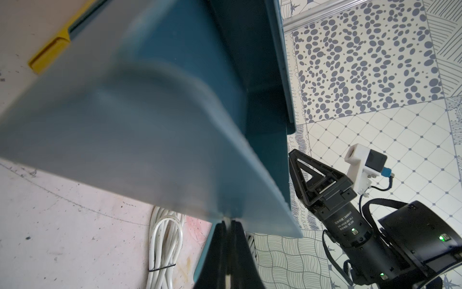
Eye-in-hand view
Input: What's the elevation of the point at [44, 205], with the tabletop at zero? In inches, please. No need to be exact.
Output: 0 inches
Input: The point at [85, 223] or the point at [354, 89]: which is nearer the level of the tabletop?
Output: the point at [85, 223]
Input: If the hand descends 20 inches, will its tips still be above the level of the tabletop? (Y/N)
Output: N
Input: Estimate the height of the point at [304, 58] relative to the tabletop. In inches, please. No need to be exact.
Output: 11 inches
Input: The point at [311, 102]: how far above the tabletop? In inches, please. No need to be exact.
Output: 11 inches
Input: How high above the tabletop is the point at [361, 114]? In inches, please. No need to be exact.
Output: 16 inches
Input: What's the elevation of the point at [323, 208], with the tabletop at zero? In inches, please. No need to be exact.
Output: 10 inches
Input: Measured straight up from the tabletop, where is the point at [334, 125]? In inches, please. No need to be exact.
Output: 13 inches
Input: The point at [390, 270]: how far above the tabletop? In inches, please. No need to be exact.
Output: 13 inches
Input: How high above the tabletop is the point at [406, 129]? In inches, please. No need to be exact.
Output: 20 inches
